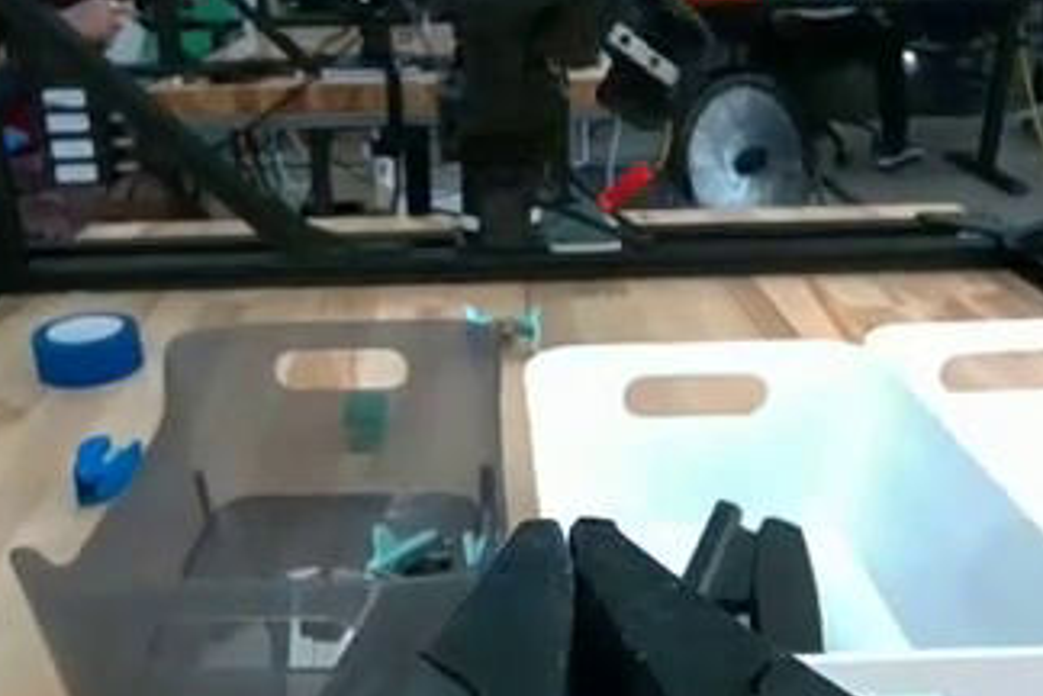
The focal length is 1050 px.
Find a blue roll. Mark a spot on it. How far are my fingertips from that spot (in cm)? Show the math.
Where the fingertips would meet: pixel (589, 588), depth ≈ 10.9 cm
Blue roll: pixel (88, 343), depth ≈ 59.1 cm
Forward = object depth - fingertip depth = 59.1 - 10.9 = 48.2 cm
Right of the fingertips ≈ -23.7 cm
Down from the fingertips ≈ -5.6 cm
Distance = √(forward² + right² + down²) = √(48.2² + (-23.7)² + (-5.6)²) = 54.0 cm
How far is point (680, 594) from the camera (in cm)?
8.7
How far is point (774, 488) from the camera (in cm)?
43.5
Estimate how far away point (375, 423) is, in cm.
46.6
